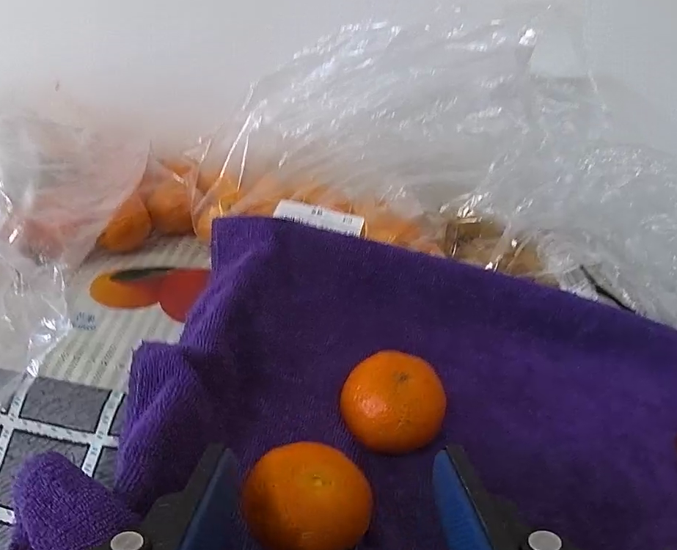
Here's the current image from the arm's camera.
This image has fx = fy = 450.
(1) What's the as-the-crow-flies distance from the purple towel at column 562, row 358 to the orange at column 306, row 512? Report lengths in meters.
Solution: 0.187 m.
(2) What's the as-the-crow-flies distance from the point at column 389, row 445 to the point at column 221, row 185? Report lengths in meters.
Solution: 0.198 m.
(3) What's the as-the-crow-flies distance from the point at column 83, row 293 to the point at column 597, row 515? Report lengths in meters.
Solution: 0.283 m.
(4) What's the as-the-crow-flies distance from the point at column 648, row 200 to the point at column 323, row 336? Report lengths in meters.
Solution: 0.276 m.
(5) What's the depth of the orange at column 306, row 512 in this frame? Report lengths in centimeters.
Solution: 11.4 cm.
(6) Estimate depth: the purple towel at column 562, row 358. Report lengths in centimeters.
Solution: 23.7 cm.
